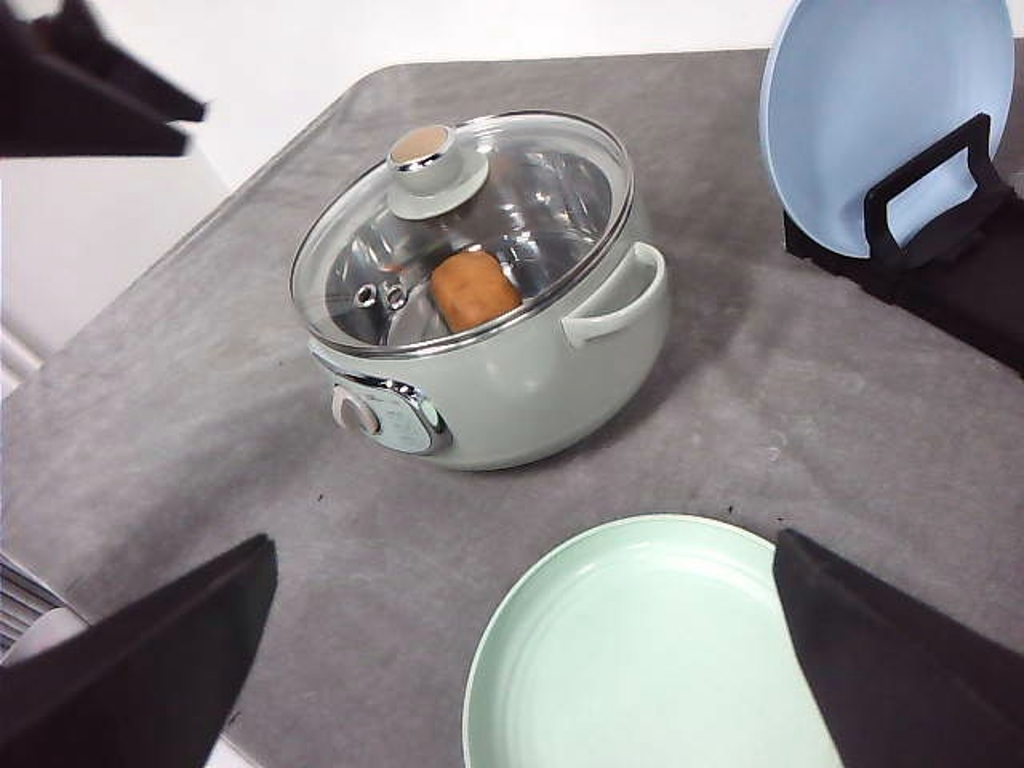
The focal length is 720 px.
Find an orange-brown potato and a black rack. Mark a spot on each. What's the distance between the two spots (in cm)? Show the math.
Orange-brown potato: pixel (471, 288), depth ≈ 49.1 cm
Black rack: pixel (957, 272), depth ≈ 48.0 cm
Offset in the image plane ≈ 32.2 cm
Depth offset = 49.1 − 48.0 = 1.1 cm
Distance = √(offset in the image plane² + depth offset²) = √(32.2² + 1.1²) = 32.2 cm
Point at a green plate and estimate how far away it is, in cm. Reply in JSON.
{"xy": [637, 648], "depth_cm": 39.0}
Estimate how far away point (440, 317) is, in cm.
54.5
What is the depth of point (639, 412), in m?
0.501
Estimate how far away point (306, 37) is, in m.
1.119
